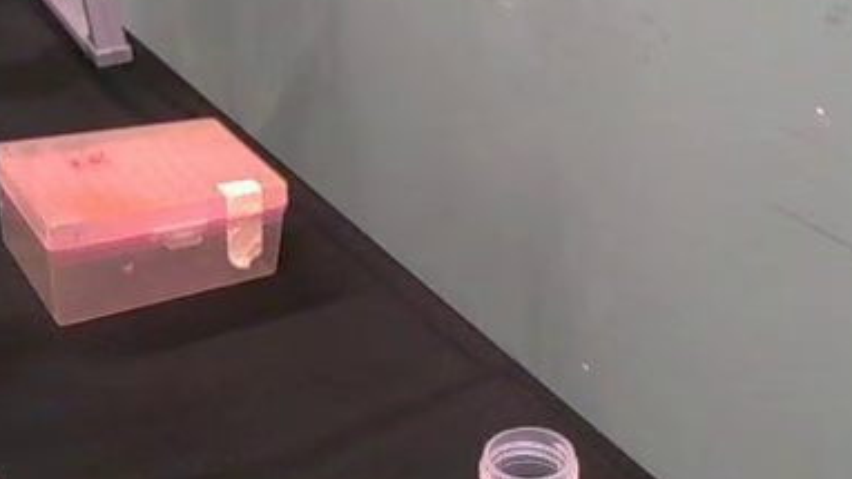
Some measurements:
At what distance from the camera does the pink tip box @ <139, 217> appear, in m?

That's 0.390 meters.

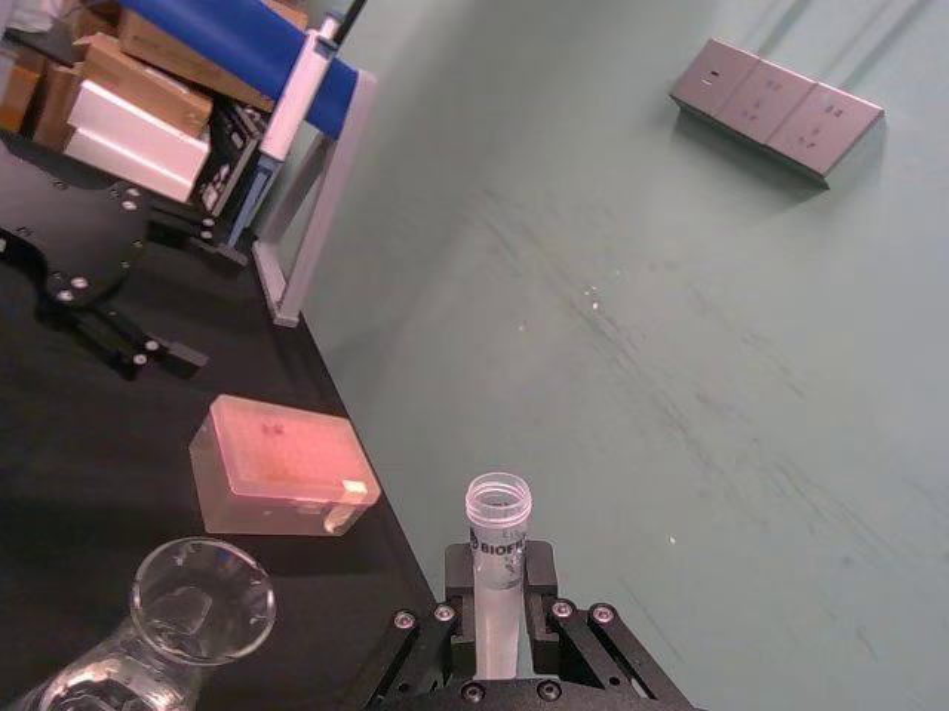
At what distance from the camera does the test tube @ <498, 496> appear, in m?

That's 0.147 meters.

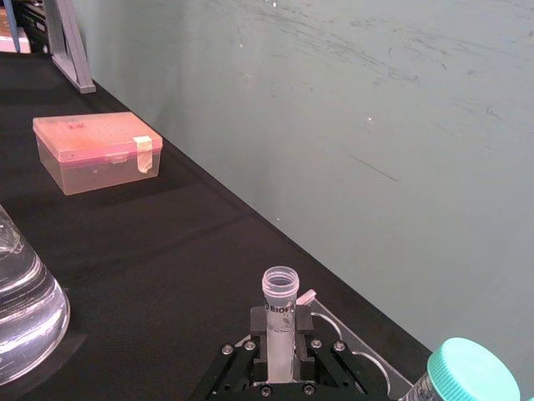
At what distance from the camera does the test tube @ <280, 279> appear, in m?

That's 0.150 meters.

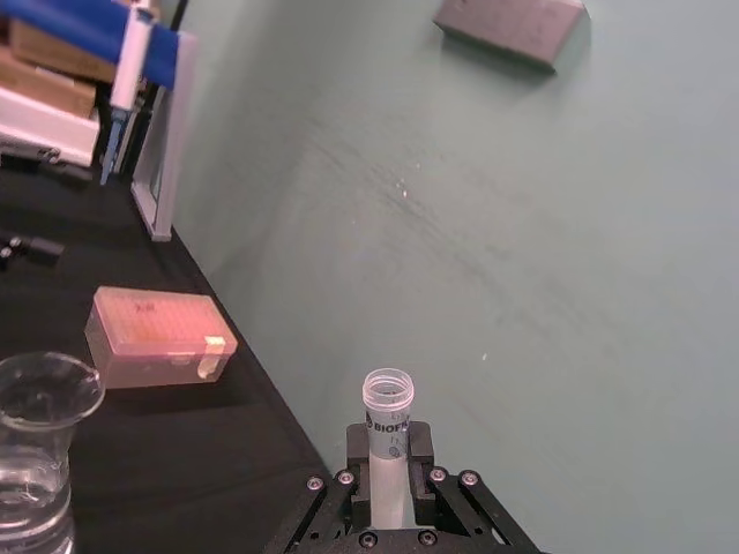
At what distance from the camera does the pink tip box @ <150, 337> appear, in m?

That's 0.401 meters.

